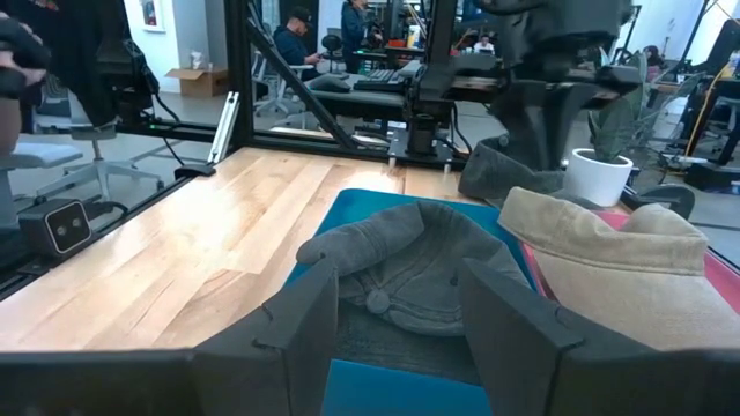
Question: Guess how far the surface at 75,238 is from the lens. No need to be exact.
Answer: The camera is 38 centimeters from the surface at 75,238.

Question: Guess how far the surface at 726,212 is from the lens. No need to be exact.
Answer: The camera is 291 centimeters from the surface at 726,212.

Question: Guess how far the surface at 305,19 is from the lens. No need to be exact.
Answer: The camera is 333 centimeters from the surface at 305,19.

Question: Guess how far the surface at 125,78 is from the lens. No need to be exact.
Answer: The camera is 72 centimeters from the surface at 125,78.

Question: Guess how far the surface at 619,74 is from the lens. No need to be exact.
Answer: The camera is 34 centimeters from the surface at 619,74.

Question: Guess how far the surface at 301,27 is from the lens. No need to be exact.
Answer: The camera is 334 centimeters from the surface at 301,27.

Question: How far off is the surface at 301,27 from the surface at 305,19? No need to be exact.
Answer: ~8 centimeters

